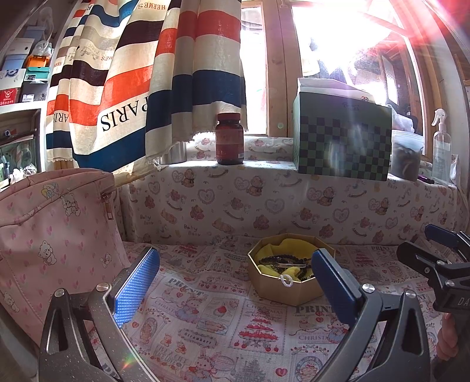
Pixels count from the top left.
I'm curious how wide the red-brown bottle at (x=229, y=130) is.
5.4 cm

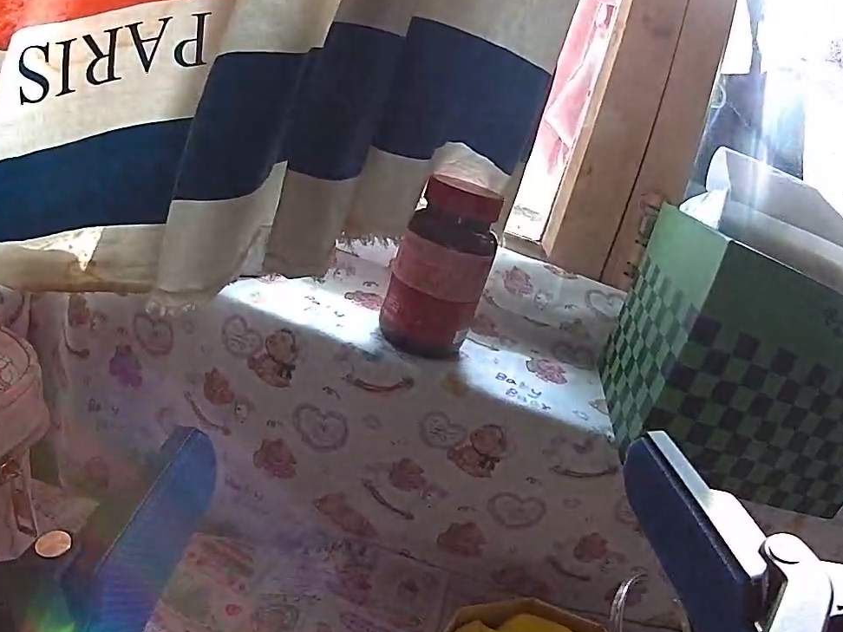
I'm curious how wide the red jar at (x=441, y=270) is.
5.4 cm

